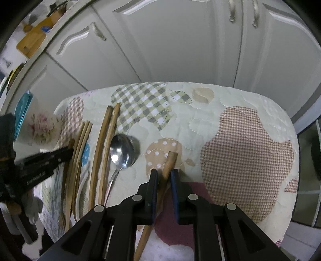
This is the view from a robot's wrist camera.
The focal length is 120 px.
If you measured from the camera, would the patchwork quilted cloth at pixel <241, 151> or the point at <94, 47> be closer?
the patchwork quilted cloth at pixel <241, 151>
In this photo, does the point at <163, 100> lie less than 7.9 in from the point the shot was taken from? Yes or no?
yes
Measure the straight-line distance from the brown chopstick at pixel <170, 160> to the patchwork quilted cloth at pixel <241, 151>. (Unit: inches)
approx. 3.0 in
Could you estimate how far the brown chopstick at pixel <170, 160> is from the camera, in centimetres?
approx. 12.6 cm
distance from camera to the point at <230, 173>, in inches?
approx. 4.2 in
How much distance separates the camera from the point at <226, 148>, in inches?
approx. 4.6 in
